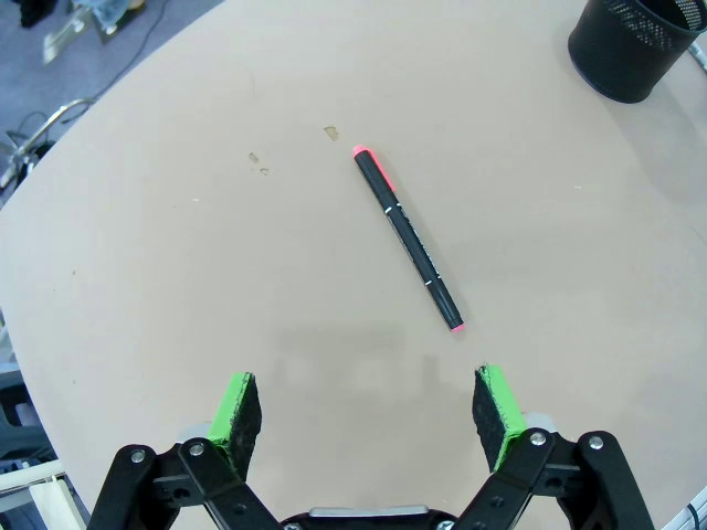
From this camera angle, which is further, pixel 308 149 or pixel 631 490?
pixel 308 149

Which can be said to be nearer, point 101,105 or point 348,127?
point 348,127

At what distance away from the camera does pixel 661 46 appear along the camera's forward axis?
16.1 cm

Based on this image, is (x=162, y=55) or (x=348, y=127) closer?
(x=348, y=127)

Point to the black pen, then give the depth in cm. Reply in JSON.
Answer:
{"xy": [408, 239], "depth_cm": 24.5}

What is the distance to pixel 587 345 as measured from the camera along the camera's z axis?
0.23 m

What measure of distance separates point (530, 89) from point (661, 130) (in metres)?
0.11

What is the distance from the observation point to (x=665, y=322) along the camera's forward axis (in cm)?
21.8

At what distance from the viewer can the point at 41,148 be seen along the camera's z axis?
1286mm

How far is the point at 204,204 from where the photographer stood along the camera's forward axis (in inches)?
10.83

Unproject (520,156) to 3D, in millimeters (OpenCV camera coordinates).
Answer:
(113, -76, 246)

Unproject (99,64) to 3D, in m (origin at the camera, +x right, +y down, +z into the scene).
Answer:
(-1.147, -0.933, 1.386)

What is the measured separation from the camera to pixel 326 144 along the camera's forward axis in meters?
0.27

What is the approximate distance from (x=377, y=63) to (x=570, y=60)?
15.2cm

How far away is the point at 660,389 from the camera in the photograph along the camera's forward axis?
8.39 inches

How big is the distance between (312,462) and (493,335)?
144mm

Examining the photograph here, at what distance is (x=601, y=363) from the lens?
223 millimetres

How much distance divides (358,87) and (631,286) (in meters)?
0.24
